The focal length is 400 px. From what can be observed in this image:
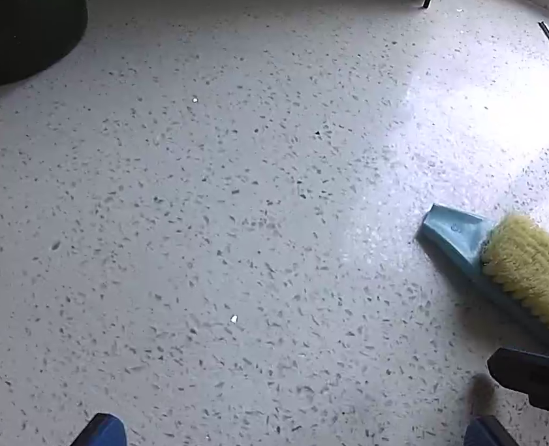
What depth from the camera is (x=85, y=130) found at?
187mm

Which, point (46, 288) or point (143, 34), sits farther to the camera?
point (143, 34)

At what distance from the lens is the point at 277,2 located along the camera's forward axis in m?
0.260

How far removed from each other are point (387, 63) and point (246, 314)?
0.592 feet

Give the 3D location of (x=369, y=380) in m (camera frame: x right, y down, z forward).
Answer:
(0.035, 0.057, 0.136)

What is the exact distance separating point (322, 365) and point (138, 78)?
0.591 feet

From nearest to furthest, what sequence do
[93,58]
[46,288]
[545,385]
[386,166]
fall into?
[545,385], [46,288], [386,166], [93,58]

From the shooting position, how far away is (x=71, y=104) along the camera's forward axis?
0.198 metres

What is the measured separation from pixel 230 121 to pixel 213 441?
0.473ft

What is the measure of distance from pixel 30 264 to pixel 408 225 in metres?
0.167

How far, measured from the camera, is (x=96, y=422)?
3.72 inches

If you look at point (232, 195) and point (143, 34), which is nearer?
point (232, 195)

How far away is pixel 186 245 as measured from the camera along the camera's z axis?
158 millimetres

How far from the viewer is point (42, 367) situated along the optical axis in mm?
128

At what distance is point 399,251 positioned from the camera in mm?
164

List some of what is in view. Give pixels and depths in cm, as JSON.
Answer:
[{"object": "dark mug", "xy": [25, 18], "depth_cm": 17.9}, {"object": "brush", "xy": [541, 286], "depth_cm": 13.3}]

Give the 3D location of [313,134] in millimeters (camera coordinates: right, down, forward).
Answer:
(18, -44, 193)

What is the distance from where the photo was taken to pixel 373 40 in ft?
0.800
